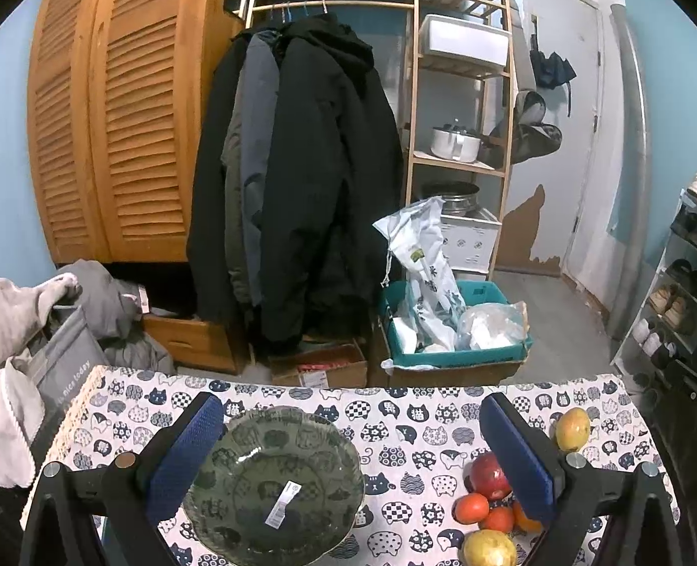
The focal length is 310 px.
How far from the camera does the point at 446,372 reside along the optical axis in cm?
64.6

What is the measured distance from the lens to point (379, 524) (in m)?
0.295

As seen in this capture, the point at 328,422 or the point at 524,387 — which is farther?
the point at 524,387

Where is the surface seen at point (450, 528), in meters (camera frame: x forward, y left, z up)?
(0.296, -0.136, -0.320)

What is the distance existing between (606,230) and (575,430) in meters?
1.638

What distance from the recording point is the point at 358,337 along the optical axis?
37.22 inches

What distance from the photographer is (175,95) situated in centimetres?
53.6

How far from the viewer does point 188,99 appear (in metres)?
0.544

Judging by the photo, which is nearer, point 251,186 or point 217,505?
point 217,505

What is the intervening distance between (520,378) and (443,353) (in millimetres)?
653

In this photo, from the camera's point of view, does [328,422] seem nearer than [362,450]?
No

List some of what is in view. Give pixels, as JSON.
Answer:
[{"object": "green glass bowl", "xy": [274, 488]}]

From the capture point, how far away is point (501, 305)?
0.654 meters

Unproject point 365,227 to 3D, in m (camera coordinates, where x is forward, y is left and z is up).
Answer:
(0.669, -0.037, 0.122)

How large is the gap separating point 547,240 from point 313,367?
166.0 cm

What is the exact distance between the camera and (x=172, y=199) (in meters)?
0.671

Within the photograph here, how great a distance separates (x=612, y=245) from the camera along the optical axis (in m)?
1.326

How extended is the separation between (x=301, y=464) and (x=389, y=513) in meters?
0.148
